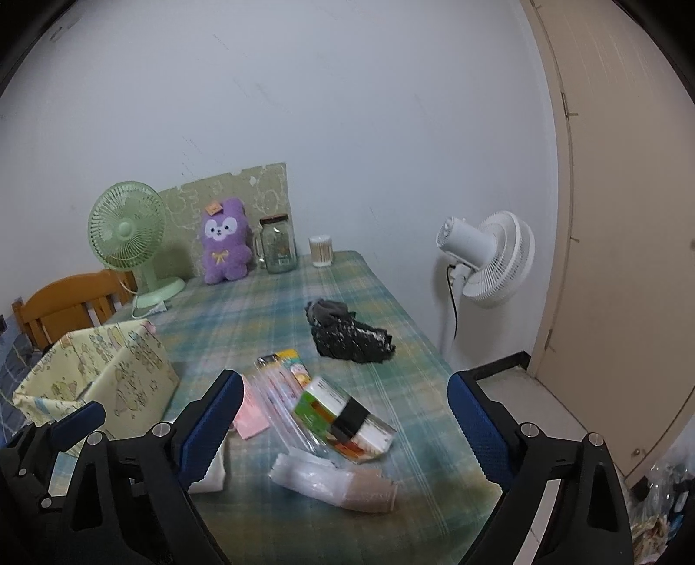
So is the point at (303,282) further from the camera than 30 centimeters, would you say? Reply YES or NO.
YES
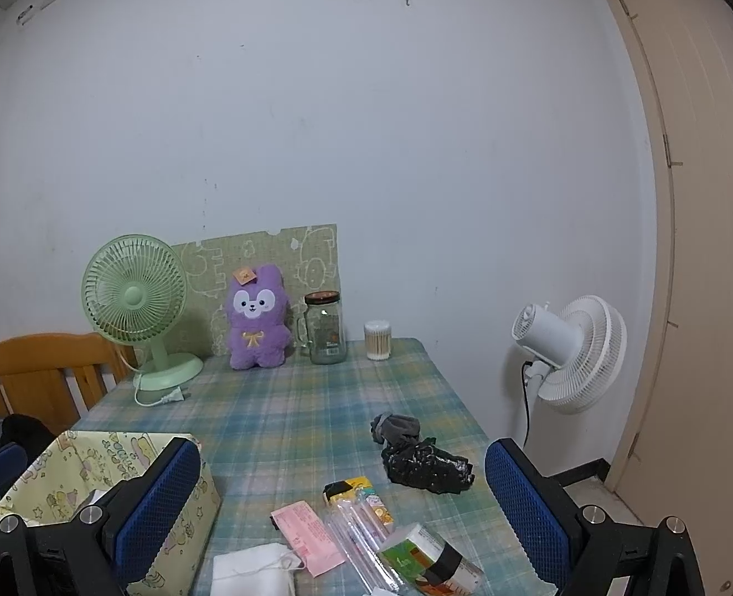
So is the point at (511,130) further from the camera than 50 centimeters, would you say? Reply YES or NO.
YES
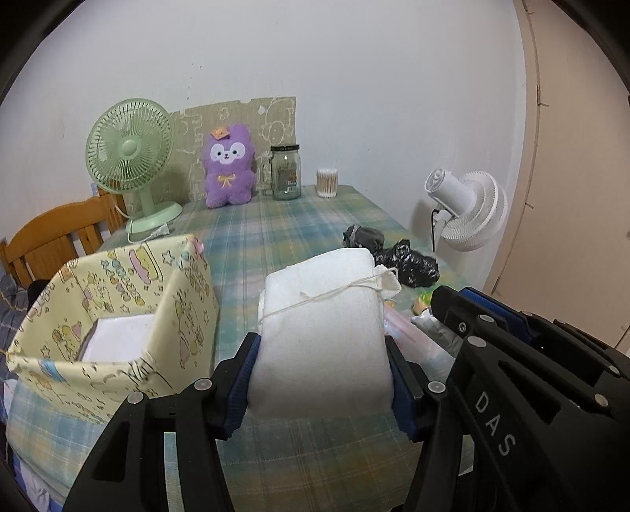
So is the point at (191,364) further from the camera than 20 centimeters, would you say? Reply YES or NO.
NO
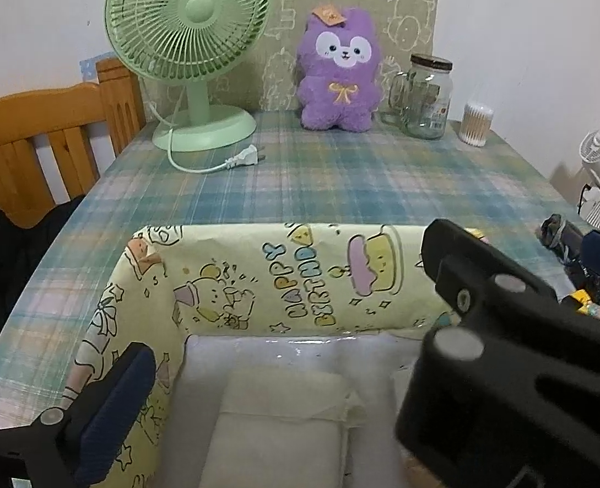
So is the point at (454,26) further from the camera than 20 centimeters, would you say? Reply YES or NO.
YES
